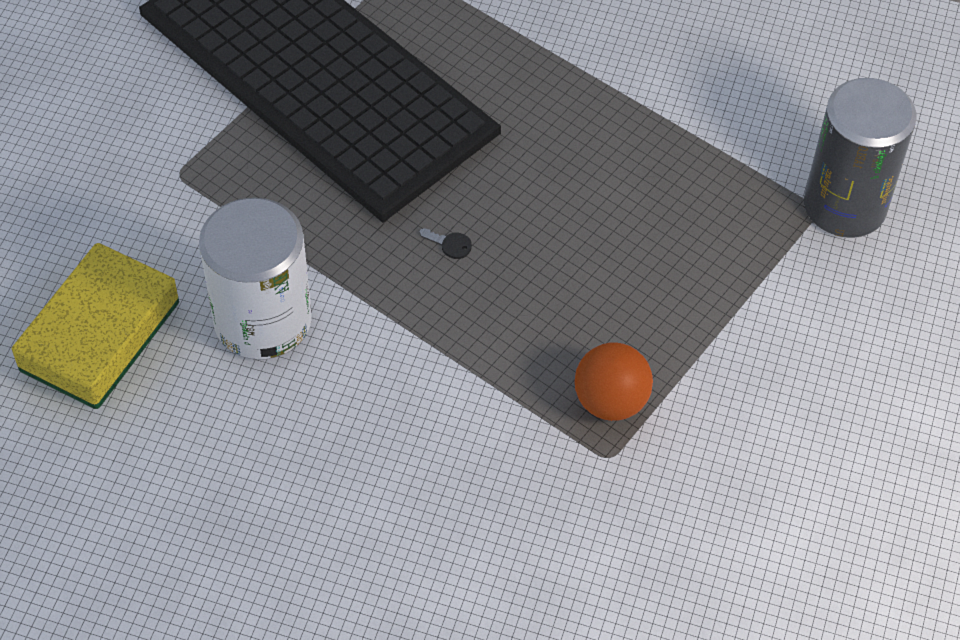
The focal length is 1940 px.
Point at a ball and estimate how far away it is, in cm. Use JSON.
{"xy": [613, 381], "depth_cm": 137.9}
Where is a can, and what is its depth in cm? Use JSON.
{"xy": [256, 277], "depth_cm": 135.8}
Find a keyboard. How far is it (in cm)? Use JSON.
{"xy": [333, 91], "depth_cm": 157.0}
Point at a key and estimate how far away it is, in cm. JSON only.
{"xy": [450, 243], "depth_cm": 150.4}
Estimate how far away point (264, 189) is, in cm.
153.5
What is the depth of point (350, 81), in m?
1.58
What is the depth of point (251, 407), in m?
1.43
